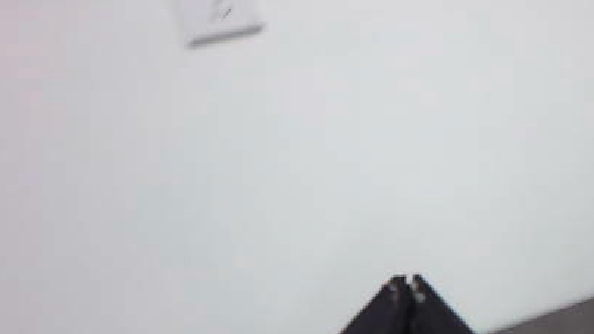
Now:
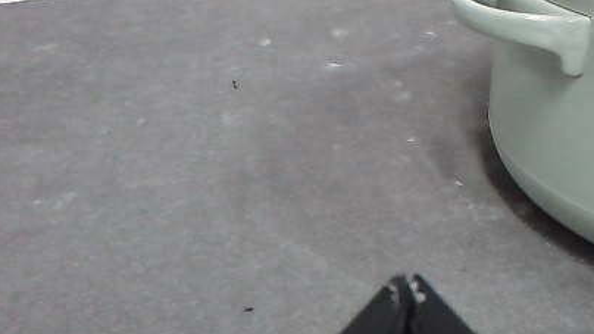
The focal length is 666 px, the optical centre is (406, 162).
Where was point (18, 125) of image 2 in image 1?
out of view
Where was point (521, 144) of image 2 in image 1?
out of view
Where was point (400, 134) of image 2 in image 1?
out of view
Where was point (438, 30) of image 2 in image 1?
out of view
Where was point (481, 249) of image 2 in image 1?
out of view
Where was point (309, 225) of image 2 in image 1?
out of view
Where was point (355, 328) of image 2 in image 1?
on the gripper
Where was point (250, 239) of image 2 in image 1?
out of view
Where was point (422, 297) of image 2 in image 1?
on the gripper
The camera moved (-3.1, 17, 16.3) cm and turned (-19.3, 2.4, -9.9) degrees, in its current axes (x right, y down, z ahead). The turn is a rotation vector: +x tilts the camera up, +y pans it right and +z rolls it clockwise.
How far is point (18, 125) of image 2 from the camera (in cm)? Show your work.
In image 1: out of view, so can't triangulate
Estimated depth: about 45.1 cm
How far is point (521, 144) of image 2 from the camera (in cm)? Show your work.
In image 1: out of view, so can't triangulate
Estimated depth: about 32.0 cm
